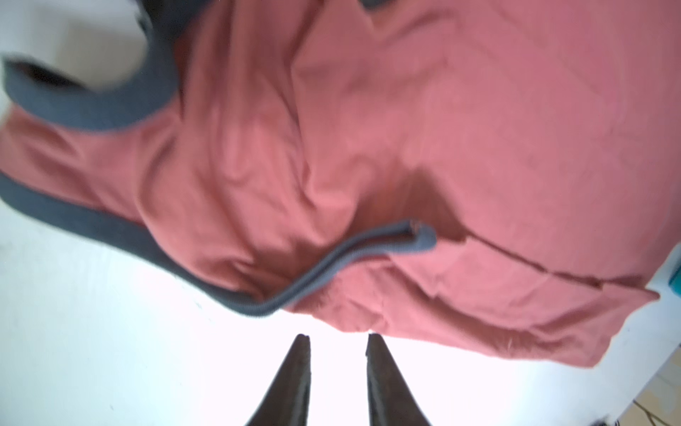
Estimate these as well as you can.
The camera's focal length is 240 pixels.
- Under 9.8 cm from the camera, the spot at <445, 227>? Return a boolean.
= false
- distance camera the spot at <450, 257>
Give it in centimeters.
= 22.9
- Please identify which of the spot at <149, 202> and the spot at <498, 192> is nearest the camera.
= spot at <149, 202>
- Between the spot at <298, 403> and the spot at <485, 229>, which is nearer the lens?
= spot at <298, 403>
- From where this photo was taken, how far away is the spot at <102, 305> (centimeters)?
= 16.9
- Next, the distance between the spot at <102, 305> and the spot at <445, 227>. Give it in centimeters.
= 27.4
